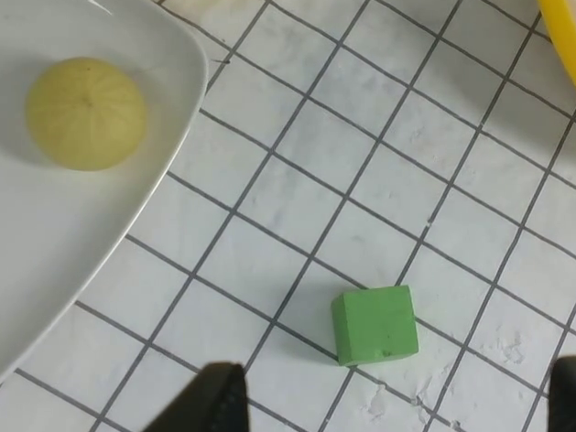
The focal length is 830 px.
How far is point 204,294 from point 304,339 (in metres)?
0.057

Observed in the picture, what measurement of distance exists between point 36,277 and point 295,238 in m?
0.131

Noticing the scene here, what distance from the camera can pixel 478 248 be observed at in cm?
46.3

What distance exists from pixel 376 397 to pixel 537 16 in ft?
0.865

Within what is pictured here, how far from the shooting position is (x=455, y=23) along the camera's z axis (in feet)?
1.660

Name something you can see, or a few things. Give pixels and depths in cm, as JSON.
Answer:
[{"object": "green cube", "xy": [375, 324], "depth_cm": 40.4}]

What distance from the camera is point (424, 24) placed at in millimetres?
502

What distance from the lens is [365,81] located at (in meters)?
0.485

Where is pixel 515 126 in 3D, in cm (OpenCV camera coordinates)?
(13.7, -5.4, 49.1)

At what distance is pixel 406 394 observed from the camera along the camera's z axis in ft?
1.418

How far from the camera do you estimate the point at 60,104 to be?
0.408 m

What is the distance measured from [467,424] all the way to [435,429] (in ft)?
0.059

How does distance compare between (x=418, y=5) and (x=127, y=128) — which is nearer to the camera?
(x=127, y=128)

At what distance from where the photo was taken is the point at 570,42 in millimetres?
429

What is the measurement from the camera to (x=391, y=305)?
40.7cm

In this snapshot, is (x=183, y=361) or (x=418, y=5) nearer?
(x=183, y=361)

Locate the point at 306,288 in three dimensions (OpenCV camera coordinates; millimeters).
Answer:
(10, 39, 442)

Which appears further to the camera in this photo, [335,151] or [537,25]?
[537,25]
